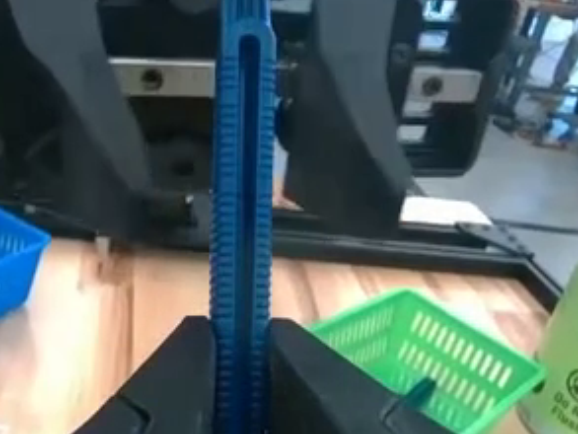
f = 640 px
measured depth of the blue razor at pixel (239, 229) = 10 centimeters
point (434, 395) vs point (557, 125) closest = point (434, 395)
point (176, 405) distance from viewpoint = 7 centimeters
